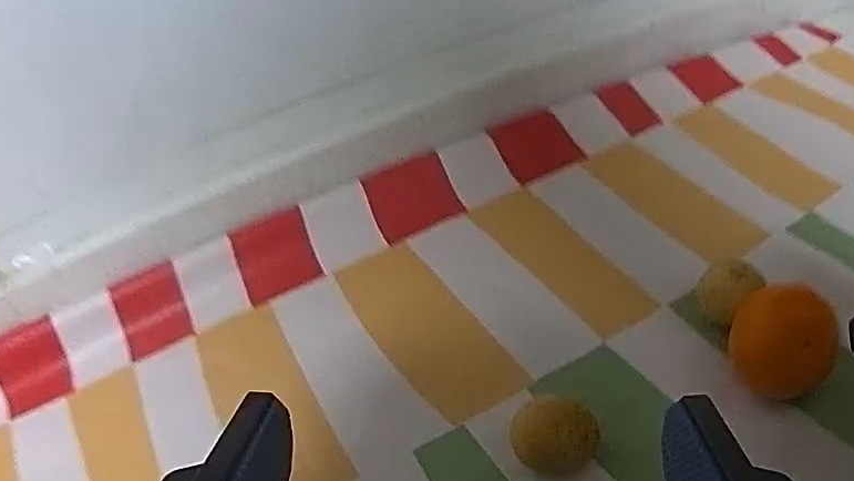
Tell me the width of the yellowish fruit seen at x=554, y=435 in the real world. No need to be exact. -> 0.03m
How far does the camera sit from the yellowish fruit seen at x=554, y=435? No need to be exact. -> 0.20m
